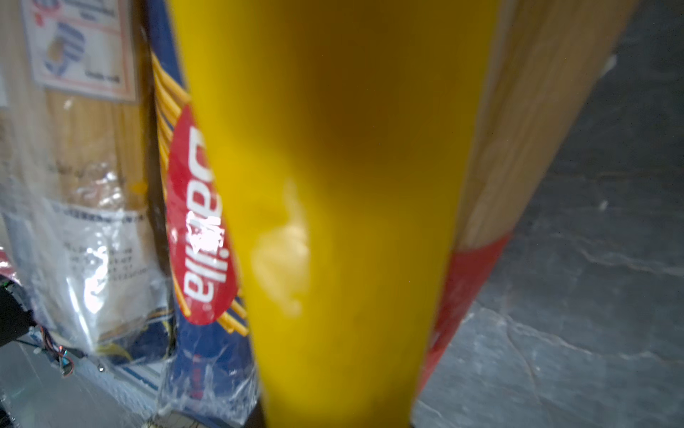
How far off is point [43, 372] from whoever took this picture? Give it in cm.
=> approx. 37.1cm
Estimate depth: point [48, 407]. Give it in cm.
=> approx. 42.0cm
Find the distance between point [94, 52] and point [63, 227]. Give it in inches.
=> approx. 2.2in
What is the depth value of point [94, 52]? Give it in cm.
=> approx. 6.7cm
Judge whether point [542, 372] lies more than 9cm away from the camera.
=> yes
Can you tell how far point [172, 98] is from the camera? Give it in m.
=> approx. 0.072m
